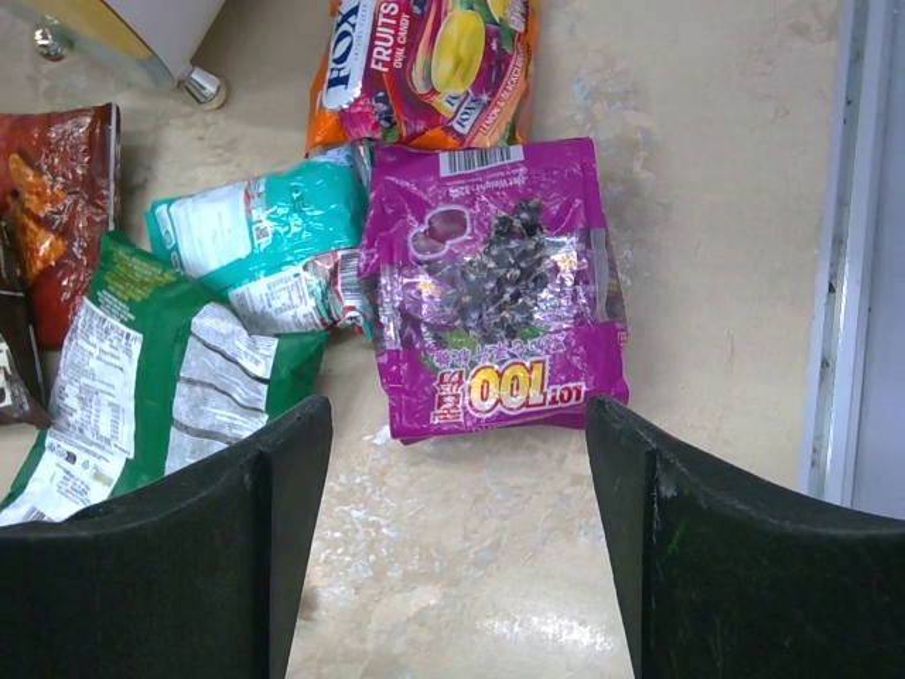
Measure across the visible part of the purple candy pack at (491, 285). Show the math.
Actual span ~ 15.1 cm
Opposite edges: (481, 150), (502, 426)
Span in the image = sqrt((502 - 481)**2 + (426 - 150)**2) = 277 px
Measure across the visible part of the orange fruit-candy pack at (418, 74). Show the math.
Actual span ~ 13.8 cm
Opposite edges: (318, 74), (532, 74)
Span in the image = 532 - 318 = 214 px
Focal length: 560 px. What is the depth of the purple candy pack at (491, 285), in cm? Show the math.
Depth = focal length * actual span / span in the image = 560 * 15.1 / 277 = 30.5 cm
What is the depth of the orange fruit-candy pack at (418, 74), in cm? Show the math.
Depth = focal length * actual span / span in the image = 560 * 13.8 / 214 = 36.1 cm
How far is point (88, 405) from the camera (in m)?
0.37
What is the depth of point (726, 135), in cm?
34.6
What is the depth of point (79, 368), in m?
0.36
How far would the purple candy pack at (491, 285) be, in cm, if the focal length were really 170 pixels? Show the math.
Depth = focal length * actual span / span in the image = 170 * 15.1 / 277 = 9.3 cm
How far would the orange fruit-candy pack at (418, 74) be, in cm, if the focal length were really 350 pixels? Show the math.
Depth = focal length * actual span / span in the image = 350 * 13.8 / 214 = 22.6 cm
